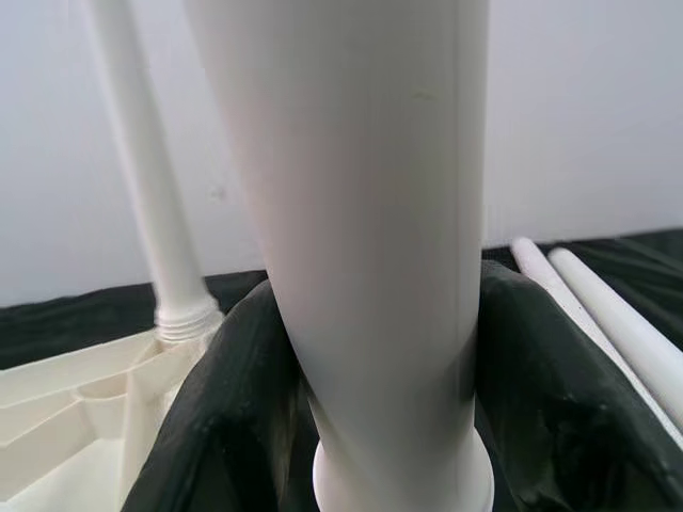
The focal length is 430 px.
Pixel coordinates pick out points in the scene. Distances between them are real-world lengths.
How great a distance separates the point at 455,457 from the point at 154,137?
29.3cm

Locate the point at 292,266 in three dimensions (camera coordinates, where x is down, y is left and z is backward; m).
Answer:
(0.002, 0.007, -0.064)

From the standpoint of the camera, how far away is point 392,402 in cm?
7.2

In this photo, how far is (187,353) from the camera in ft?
1.136

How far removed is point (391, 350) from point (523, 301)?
0.076 feet

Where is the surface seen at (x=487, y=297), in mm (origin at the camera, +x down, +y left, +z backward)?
(8, -25, -75)

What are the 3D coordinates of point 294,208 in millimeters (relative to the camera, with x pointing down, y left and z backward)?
(-6, 7, -59)

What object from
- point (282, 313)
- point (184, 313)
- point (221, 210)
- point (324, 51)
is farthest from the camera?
point (221, 210)

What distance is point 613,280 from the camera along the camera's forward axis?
515mm

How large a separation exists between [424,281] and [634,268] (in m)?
0.568

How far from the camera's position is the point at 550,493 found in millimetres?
62

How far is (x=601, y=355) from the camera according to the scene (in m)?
0.061

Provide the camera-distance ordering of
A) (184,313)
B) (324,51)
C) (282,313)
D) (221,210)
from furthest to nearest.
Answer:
(221,210)
(184,313)
(282,313)
(324,51)

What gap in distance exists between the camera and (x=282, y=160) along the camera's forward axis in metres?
0.057

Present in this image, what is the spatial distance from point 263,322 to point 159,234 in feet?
0.923

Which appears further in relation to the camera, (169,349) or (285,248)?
(169,349)

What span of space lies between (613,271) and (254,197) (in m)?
0.566

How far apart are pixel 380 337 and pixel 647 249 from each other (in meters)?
0.584

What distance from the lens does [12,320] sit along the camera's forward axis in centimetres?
56.9

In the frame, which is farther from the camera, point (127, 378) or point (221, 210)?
point (221, 210)

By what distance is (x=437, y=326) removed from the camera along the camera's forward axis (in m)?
0.066

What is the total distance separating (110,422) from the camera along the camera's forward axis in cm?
34.5

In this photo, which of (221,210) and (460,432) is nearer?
(460,432)
